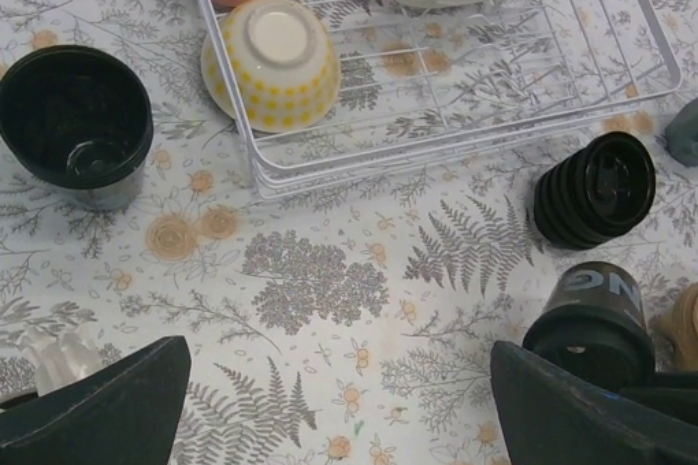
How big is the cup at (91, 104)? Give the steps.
Physical span ≈ 9.1 cm
Edges: (40, 180), (120, 62)
Span in the image = sqrt((120 - 40)^2 + (180 - 62)^2) = 143 px
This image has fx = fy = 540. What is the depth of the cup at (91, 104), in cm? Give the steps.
Depth = focal length * physical span / span in the image = 540 * 9.1 / 143 = 34.4 cm
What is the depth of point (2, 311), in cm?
39.5
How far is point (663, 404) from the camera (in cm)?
33.4
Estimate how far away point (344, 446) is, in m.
0.45
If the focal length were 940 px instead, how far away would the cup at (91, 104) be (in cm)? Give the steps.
Depth = focal length * physical span / span in the image = 940 * 9.1 / 143 = 59.8 cm
